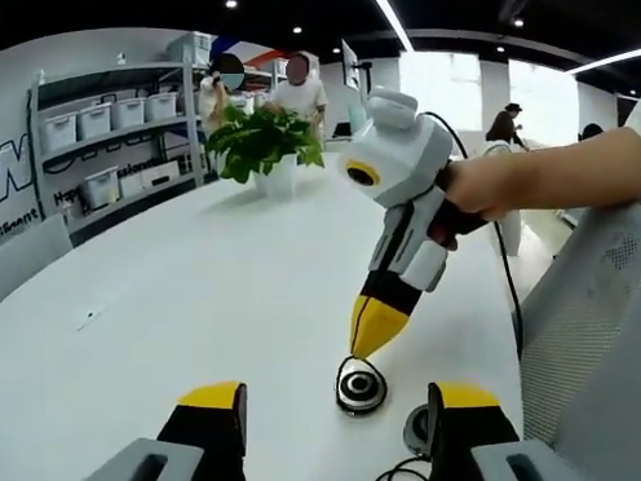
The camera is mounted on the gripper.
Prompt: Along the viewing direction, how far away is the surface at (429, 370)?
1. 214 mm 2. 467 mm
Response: 1.

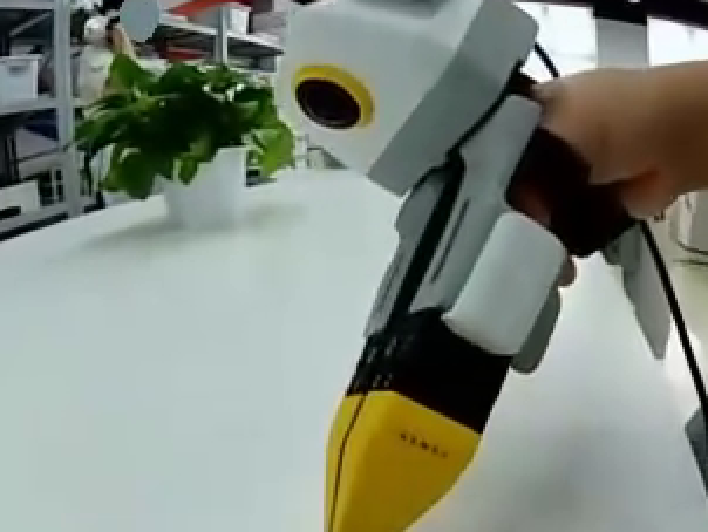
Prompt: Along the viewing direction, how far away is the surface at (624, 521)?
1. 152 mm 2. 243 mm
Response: 1.

